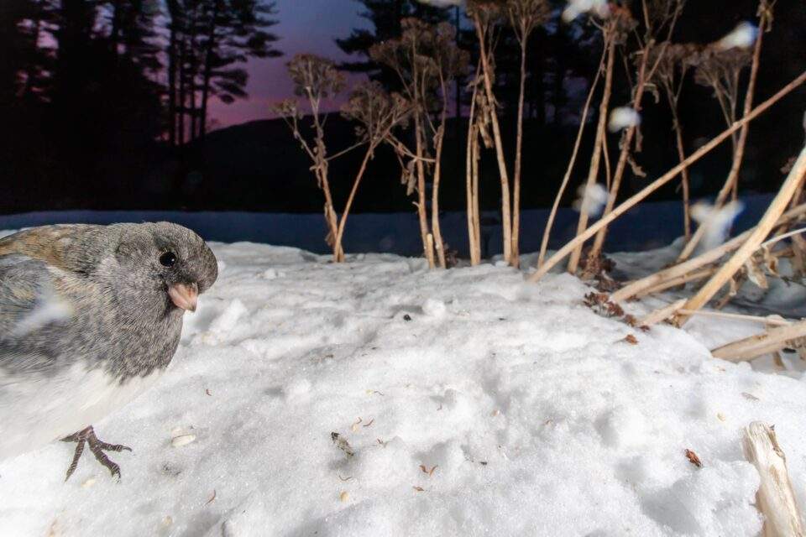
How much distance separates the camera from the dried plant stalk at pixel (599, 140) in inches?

20.2 inches

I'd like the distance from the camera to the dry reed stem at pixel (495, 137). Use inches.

21.0 inches

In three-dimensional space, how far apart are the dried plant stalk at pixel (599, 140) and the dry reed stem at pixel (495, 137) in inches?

4.2 inches

